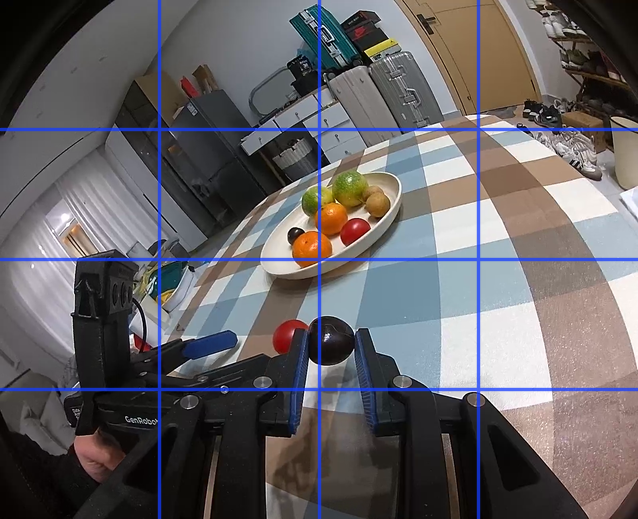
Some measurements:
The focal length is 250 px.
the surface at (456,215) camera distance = 8.5 inches
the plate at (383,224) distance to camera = 8.9 inches
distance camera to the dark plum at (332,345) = 4.9 inches
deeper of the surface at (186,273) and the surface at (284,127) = the surface at (284,127)
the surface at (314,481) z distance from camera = 4.5 inches
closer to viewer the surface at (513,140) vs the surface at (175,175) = the surface at (513,140)
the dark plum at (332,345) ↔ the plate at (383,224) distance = 5.6 inches
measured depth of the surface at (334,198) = 13.3 inches
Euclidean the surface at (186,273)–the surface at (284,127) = 63.1 inches
